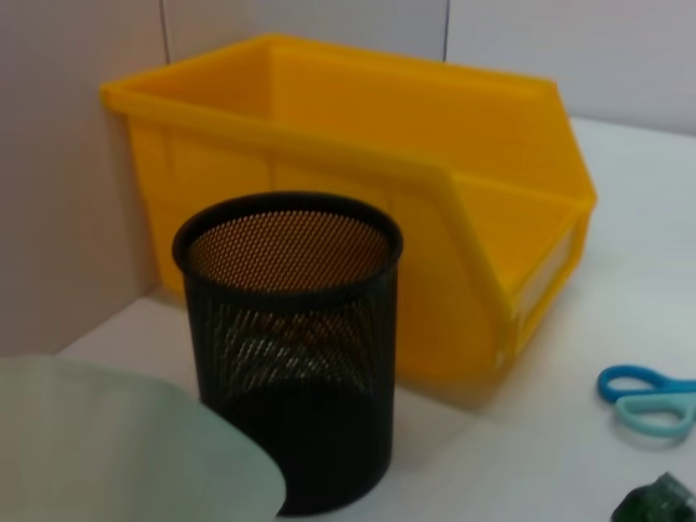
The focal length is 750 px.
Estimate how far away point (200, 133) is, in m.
0.353
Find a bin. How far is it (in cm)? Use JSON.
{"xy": [462, 152], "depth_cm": 43.8}
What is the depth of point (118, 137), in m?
0.385
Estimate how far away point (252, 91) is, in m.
0.457
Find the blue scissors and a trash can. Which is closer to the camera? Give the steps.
Blue scissors: at (689, 398), depth ≈ 35.3 cm
Trash can: at (291, 272), depth ≈ 32.1 cm
Depths: 32.1 < 35.3
Answer: trash can
